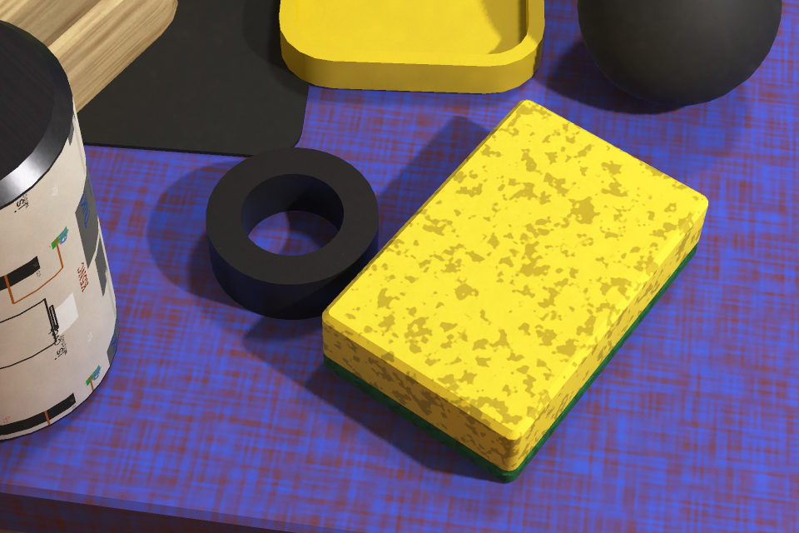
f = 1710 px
1. Estimate, in the real 3D scene, the distance from point [632, 323] to the sponge at pixel [513, 287]. I need it in meters. Just the number.
0.042
2. Please tell me the depth of the sponge at pixel [513, 287] as seen from the camera. I need it in meters. Just the number.
0.504
3. Is it more than 0.3 metres from the camera to point [359, 161]? True or false?
true
